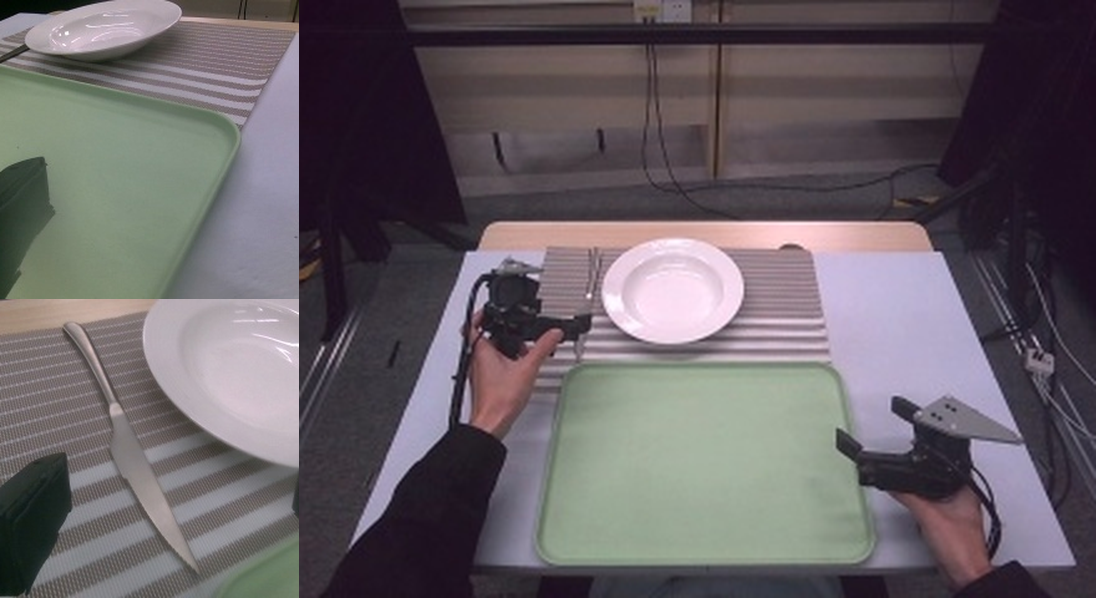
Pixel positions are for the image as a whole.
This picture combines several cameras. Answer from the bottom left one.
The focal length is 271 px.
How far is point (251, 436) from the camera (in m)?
0.169
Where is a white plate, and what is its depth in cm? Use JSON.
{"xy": [278, 374], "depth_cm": 23.8}
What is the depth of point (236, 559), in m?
0.157
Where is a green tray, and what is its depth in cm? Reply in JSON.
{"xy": [294, 580], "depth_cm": 15.2}
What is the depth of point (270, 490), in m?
0.184
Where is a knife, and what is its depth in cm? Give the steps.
Location: (136, 454)
Edges: (112, 457), (138, 444)
Span in the image = √((138 − 112)² + (457 − 444)²) = 29 px
Actual span ≈ 2.1 cm
Distance from the camera = focal length × actual span / span in the image = 271 × 2.1 / 29 = 19.6 cm
